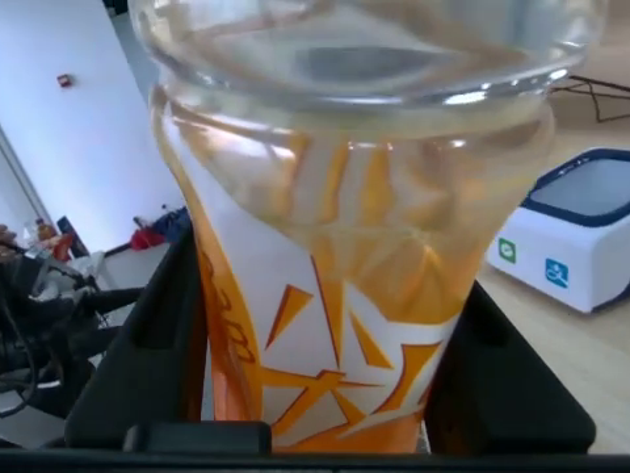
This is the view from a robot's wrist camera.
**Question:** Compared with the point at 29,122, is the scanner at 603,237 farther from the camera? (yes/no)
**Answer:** no

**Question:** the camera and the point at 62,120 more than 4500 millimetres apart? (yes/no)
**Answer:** no

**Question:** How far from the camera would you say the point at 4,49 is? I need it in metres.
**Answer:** 2.630 metres

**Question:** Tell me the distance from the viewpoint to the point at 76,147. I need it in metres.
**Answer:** 2.929 metres

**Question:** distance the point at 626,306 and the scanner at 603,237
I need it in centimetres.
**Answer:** 5.6 centimetres

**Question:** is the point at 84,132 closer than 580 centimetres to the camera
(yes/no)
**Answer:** yes

